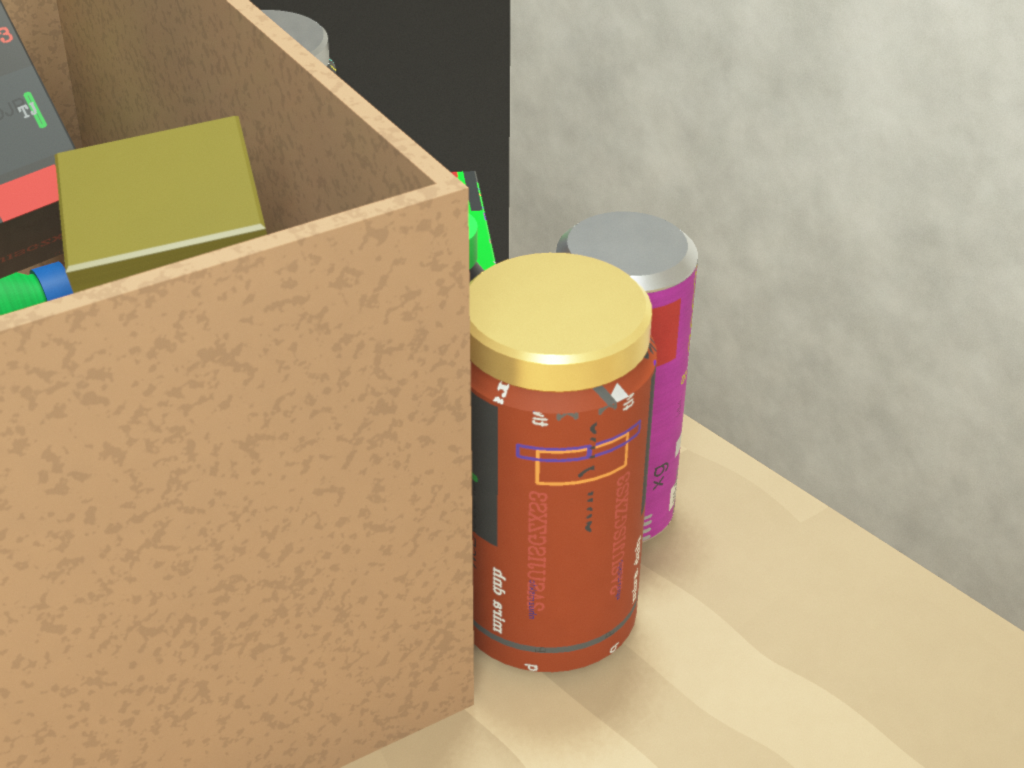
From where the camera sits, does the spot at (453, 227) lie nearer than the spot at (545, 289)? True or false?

True

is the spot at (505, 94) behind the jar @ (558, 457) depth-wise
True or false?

True

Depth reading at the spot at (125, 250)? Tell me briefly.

Maybe 447 mm.

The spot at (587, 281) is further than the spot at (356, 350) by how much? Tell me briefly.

Estimated 79 mm.

